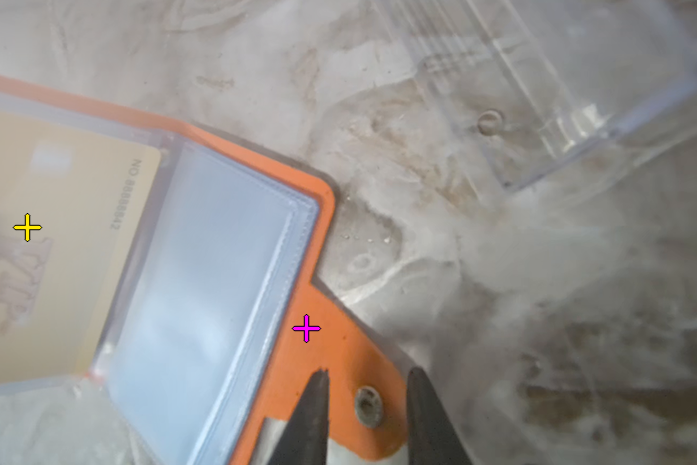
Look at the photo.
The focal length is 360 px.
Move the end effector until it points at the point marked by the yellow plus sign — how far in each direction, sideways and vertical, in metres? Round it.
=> Left 0.10 m, up 0.03 m.
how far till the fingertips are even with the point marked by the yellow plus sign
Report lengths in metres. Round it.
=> 0.03 m.
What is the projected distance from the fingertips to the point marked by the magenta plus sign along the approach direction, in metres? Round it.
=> 0.02 m.
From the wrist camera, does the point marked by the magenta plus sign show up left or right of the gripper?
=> Left.
